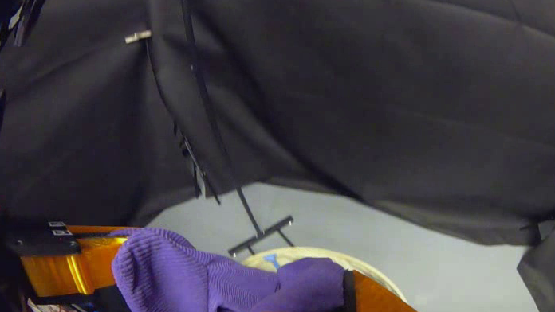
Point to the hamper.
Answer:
(313, 260)

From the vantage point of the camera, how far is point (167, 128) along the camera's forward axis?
1.19 metres

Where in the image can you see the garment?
(186,290)

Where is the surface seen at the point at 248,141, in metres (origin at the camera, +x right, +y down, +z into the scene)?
(-0.134, -0.075, 1.158)

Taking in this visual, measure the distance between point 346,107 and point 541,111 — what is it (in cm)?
59.8

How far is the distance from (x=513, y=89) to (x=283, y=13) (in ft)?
2.24

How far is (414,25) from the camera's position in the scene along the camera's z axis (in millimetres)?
480

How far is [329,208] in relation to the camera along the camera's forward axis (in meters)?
1.06

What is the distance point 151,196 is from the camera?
51.72 inches

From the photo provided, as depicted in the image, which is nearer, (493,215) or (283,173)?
(493,215)

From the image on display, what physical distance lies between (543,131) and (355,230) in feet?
2.61

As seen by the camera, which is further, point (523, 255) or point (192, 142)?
point (192, 142)

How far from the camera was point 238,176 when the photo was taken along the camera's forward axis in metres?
1.30

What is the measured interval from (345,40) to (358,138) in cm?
36.4

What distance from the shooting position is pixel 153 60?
910mm

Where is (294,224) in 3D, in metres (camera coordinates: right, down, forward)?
(0.064, 0.328, 1.041)

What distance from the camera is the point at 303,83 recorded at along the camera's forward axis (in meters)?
0.78

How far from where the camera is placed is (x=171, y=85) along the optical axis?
997 millimetres

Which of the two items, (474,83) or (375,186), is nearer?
(474,83)
